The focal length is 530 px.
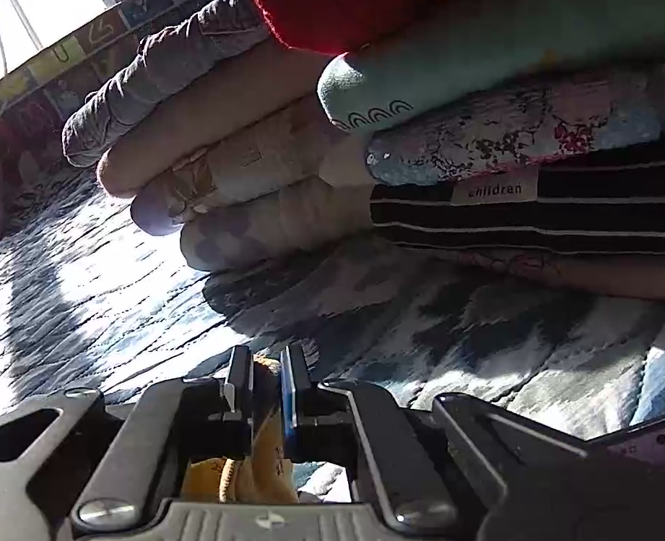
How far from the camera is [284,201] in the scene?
363 millimetres

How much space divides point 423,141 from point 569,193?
0.220 feet

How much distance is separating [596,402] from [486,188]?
102 mm

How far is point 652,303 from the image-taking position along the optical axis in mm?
190

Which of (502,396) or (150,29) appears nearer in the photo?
(502,396)

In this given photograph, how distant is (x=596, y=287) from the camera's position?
211 mm

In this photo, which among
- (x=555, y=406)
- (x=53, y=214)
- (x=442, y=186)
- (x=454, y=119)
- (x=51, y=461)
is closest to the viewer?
(x=51, y=461)

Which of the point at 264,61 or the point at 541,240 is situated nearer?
the point at 541,240

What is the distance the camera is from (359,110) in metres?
0.23

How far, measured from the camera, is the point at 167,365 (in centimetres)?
32.4

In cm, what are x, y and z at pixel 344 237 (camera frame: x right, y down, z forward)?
(0.8, -2.2, 36.1)

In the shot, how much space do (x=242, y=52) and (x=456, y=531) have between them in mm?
323

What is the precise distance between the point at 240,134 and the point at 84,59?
148.6 centimetres

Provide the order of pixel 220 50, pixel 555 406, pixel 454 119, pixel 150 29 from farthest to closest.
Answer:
1. pixel 150 29
2. pixel 220 50
3. pixel 454 119
4. pixel 555 406

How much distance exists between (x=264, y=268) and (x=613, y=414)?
0.888 feet

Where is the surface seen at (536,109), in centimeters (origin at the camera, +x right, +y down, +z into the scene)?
(7.6, -5.7, 18.2)

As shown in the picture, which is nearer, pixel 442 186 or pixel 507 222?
pixel 507 222

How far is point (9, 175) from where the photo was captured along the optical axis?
5.178ft

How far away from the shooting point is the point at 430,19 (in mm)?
196

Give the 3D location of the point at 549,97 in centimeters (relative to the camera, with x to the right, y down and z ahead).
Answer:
(8.1, -6.1, 17.8)

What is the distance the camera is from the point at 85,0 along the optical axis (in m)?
1.52

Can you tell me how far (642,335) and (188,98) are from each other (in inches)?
12.16

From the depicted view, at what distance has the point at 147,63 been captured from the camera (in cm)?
31.7
